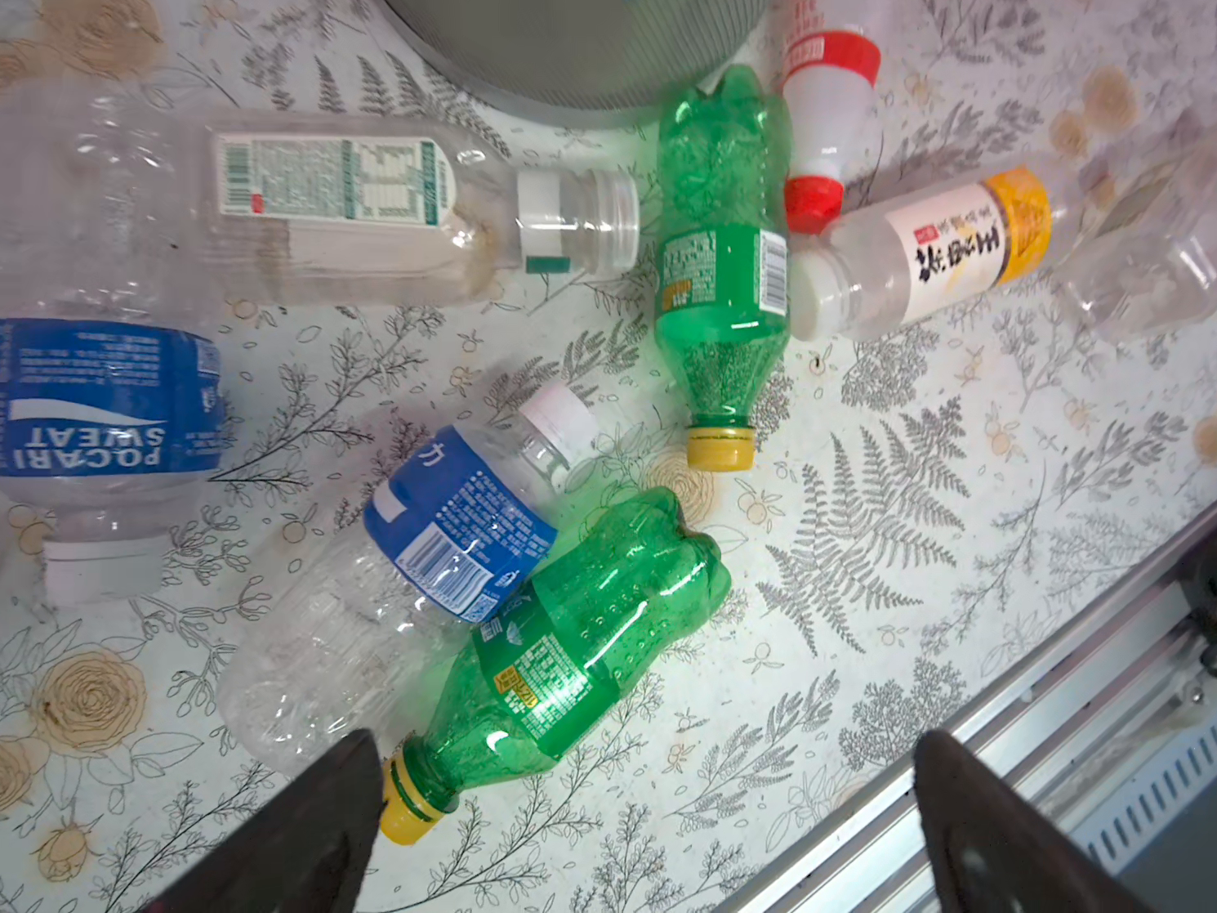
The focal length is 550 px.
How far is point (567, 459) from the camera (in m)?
0.225
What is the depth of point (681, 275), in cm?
23.1
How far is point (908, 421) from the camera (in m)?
0.308
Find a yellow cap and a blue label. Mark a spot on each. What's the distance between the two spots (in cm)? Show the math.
Yellow cap: pixel (407, 816), depth ~ 20.7 cm
Blue label: pixel (443, 552), depth ~ 19.4 cm
Difference in the image plane ~ 9.7 cm
Depth difference = 20.7 - 19.4 = 1.3 cm
Distance = sqrt(difference in the image plane**2 + depth difference**2) = sqrt(9.7**2 + 1.3**2) = 9.8 cm
